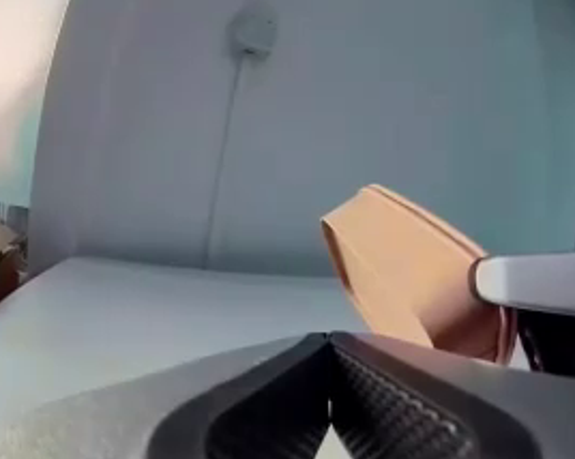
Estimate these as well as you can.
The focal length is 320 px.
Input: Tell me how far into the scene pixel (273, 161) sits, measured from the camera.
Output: 69.0 cm
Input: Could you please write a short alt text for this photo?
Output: A tan, open-ended object is held by a white and black gripper over a pale table, seen from a wrist camera.
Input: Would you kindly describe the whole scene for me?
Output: The view looks across a pale, smooth tabletop toward a plain bluish-grey wall, with dark textured gripper fingers in the foreground. On the right, a tan object with an open end is tilted beside a white and black arm or gripper. A small fixture with a cable or conduit running down from it is mounted on the wall, and some clutter shows at the left edge.
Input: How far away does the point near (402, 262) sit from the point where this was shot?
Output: 18.5 cm
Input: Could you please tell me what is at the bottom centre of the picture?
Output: Black, textured gripper fingers
